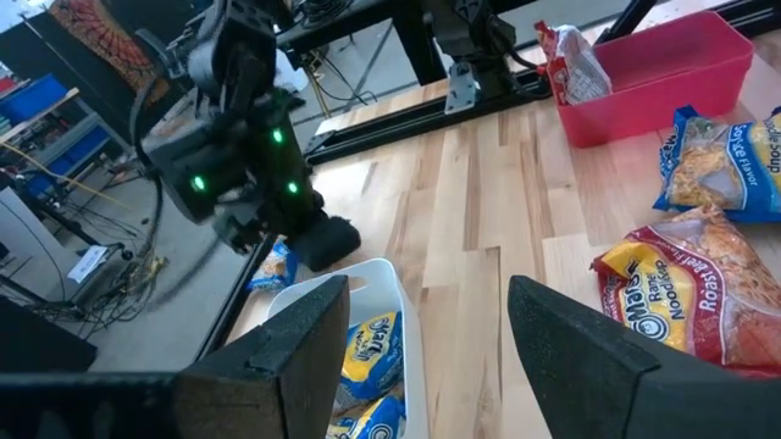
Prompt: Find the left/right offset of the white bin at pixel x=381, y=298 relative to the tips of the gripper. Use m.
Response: left: 0.025 meters

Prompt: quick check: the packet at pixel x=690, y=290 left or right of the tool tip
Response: right

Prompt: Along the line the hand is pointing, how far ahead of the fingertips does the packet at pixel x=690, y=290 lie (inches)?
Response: 6.0 inches

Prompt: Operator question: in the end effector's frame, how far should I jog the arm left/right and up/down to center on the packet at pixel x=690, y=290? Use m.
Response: right: 0.203 meters, then down: 0.087 meters

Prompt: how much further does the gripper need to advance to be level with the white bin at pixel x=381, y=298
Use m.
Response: 0.268 meters

